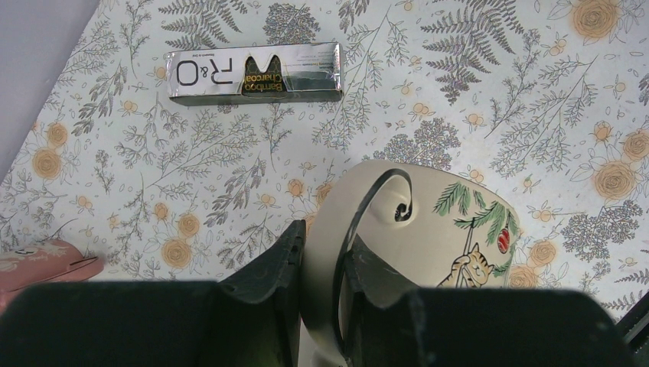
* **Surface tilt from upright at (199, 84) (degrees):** 89
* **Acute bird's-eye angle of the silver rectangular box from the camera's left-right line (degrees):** 1
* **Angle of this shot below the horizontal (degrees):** 82
